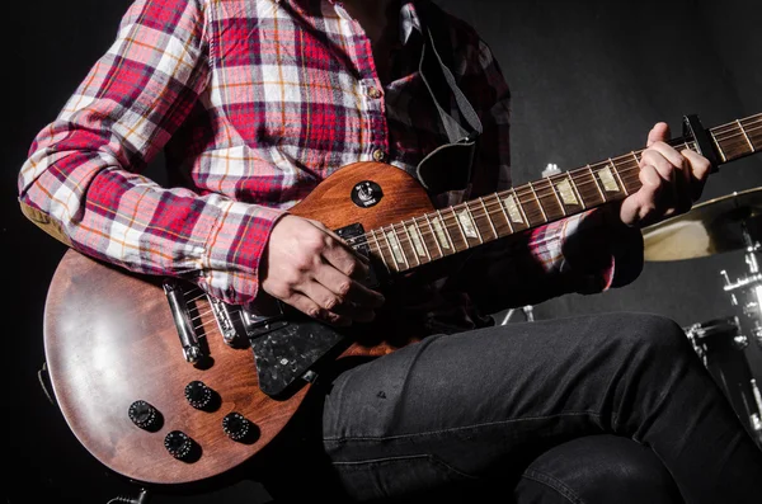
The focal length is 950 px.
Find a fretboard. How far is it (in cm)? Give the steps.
Position in the image: (535, 202)
Opposite edges: (375, 252), (760, 130)
Size in the image = sqrt((760 - 375)^2 + (252 - 130)^2) = 404 px
Actual size: about 43.5 cm
Depth = focal length * actual size / size in the image = 950 * 43.5 / 404 = 102.3 cm
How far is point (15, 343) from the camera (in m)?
1.160
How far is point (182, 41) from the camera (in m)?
1.013
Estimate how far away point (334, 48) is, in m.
1.125
